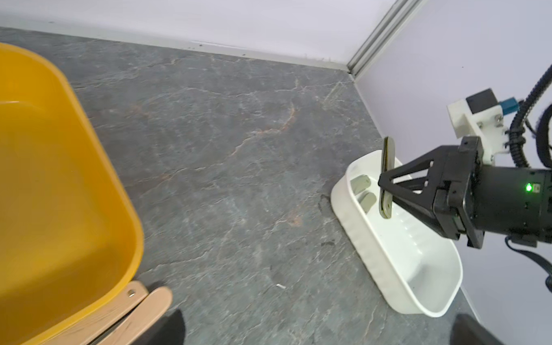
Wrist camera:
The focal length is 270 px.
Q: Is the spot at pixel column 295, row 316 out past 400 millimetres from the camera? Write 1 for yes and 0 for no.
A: 0
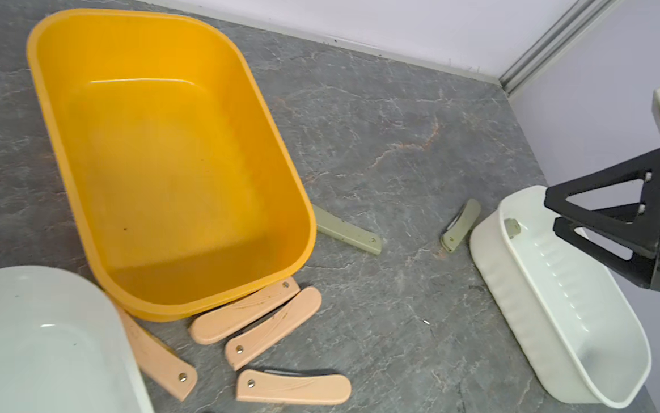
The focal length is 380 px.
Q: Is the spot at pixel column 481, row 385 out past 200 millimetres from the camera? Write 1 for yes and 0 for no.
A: 1
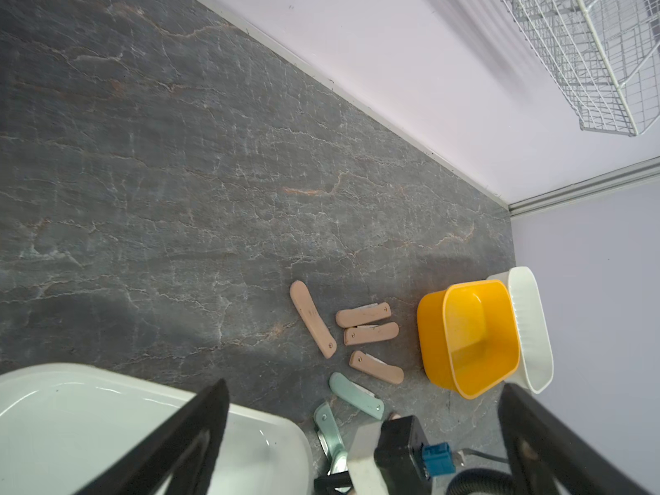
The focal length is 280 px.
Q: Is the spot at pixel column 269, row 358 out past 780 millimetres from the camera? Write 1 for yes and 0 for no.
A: 0
